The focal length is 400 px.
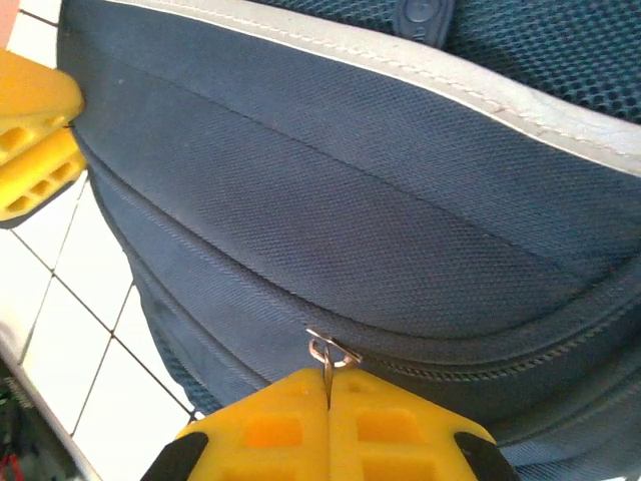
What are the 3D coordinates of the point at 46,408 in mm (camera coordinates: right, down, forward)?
(-241, 144, 344)

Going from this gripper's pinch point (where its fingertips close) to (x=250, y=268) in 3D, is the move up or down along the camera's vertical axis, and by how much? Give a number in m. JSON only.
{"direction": "up", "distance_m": 0.029}

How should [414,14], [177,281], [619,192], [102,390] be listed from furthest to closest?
[102,390] → [177,281] → [414,14] → [619,192]

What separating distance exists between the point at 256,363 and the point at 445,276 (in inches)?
2.14

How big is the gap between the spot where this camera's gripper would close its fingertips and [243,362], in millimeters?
25

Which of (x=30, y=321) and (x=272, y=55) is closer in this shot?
(x=272, y=55)

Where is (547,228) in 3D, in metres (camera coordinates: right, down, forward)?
(0.039, -0.003, 0.068)

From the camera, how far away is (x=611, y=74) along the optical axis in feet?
0.230

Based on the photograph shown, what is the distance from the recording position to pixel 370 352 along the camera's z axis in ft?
0.269

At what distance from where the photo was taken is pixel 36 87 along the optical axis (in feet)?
0.466

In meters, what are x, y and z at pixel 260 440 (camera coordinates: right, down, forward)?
(-0.011, 0.035, 0.071)

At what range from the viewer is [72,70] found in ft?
0.504

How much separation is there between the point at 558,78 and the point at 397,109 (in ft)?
0.098

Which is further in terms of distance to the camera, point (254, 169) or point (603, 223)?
point (254, 169)

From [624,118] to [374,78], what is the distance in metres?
0.046

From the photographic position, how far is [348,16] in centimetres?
9.3

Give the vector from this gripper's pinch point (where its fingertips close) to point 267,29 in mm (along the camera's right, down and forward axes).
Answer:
(-15, -90, 8)

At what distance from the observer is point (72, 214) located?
0.344 m

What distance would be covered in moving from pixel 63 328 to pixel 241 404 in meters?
0.342

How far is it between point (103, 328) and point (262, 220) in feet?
0.918

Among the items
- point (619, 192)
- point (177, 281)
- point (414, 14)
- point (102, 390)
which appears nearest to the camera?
point (619, 192)

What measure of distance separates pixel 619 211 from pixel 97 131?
0.151 m

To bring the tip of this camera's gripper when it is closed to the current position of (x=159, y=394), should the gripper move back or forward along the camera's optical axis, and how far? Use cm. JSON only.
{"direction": "forward", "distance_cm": 18.6}

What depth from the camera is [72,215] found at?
1.129ft

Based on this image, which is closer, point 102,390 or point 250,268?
point 250,268

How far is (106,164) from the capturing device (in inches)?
5.12

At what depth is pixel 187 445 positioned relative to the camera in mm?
60
